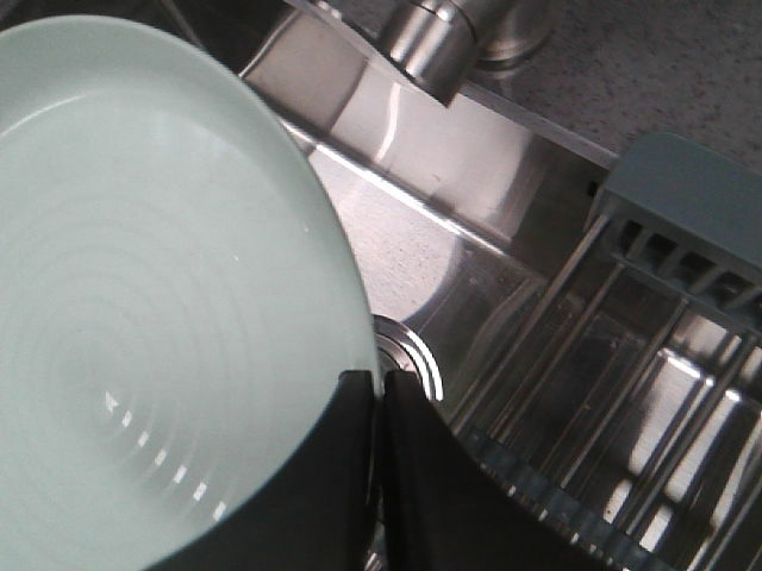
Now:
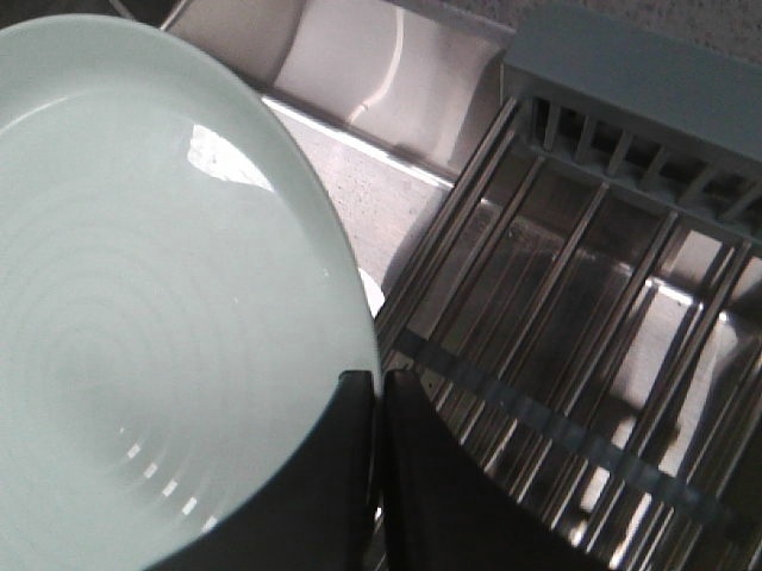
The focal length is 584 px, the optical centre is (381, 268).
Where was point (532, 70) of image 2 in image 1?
[634, 200]
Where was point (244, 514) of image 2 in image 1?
on the gripper
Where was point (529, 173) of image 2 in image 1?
[608, 279]
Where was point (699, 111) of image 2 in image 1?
out of view
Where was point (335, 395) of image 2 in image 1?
on the gripper
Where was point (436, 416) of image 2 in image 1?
on the gripper
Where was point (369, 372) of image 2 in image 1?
on the gripper
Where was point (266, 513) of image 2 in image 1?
on the gripper
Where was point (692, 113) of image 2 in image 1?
out of view
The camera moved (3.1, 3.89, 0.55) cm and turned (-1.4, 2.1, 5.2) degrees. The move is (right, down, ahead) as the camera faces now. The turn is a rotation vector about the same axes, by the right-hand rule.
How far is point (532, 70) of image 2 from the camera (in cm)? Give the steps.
Match in image 1: (634, 200)
Lens distortion: small
With the camera's turn undone = (634, 200) rotated by (1.4, -2.1, -5.2) degrees = (602, 165)
Disparity in y = 165 - 70 = 95 px
Pixels from centre = 165 - 268 = -103 px
Depth = (focal length * move down - pixels from centre * move ahead) / disparity = (584 * 3.89 - (-103) * 0.55) / 95 = (2271.76 - (-56.65)) / 95 = 2328.41 / 95 = 24.5 cm
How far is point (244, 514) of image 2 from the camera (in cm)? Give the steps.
Match in image 1: it moves with the camera, so can't triangulate
Depth by eye: about 6.8 cm
